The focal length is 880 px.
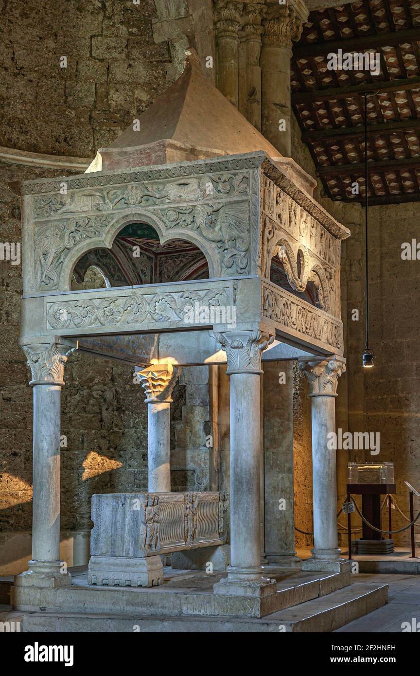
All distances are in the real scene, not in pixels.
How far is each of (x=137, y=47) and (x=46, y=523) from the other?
23.5 ft

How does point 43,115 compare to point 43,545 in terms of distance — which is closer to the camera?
point 43,545

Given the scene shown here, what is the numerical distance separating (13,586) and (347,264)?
1060 cm

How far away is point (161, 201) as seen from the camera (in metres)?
6.96

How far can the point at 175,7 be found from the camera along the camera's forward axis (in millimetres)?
10875

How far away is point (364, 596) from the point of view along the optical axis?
25.5 feet

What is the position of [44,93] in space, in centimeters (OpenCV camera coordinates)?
(-214, -317, 1136)

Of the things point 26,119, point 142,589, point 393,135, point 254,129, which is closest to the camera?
point 142,589

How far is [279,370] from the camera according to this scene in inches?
418

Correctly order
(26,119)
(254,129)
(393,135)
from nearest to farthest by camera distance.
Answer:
(254,129), (26,119), (393,135)

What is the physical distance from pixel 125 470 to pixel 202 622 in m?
5.23

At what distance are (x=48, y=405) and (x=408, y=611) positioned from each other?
12.5ft

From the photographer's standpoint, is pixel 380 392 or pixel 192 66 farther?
pixel 380 392

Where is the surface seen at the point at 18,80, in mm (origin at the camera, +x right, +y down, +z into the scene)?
(-2438, -3287, 11172)

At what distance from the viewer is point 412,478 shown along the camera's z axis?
15.3m

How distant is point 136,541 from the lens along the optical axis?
22.5 ft

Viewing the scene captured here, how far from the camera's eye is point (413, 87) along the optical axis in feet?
44.3

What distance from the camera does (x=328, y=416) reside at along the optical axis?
855 cm

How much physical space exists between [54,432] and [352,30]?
8.41 metres

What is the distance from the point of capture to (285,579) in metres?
7.48

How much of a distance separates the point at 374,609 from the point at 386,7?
8.25m

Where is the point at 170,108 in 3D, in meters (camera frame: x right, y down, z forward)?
(-0.35, -2.02, 7.71)

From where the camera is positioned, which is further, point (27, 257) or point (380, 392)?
point (380, 392)
